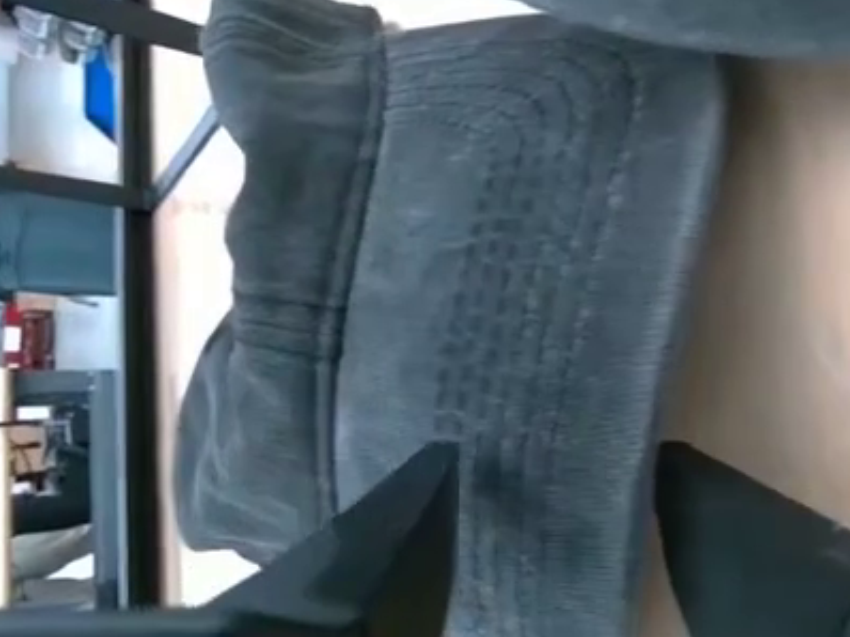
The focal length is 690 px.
**Question:** Range to the hat near [466, 219]? [mm] Number only.
**Answer:** 121

**Question:** Distance and direction, both horizontal and vertical, from the gripper's aim to the hat near [466, 219]? [mm] Number only. Positive means right and up.
**Answer:** [-16, +37]

